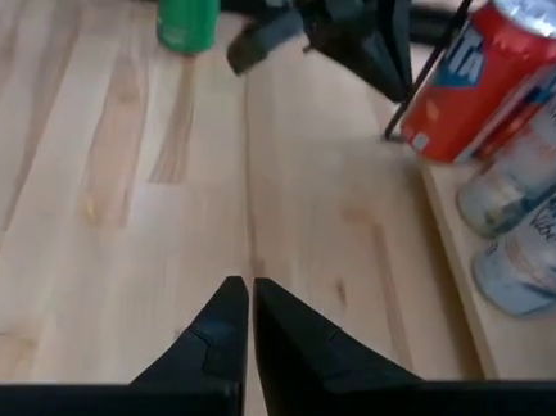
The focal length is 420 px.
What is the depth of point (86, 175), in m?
0.351
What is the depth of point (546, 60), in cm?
27.2
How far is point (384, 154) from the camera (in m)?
0.420
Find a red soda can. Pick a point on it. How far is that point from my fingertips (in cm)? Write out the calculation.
Where the fingertips would meet: pixel (258, 299), depth ≈ 10.9 cm
Red soda can: pixel (510, 43), depth ≈ 27.3 cm
Forward = object depth - fingertip depth = 27.3 - 10.9 = 16.4 cm
Right of the fingertips ≈ 18.3 cm
Down from the fingertips ≈ -14.1 cm
Distance = √(forward² + right² + down²) = √(16.4² + 18.3² + (-14.1)²) = 28.3 cm
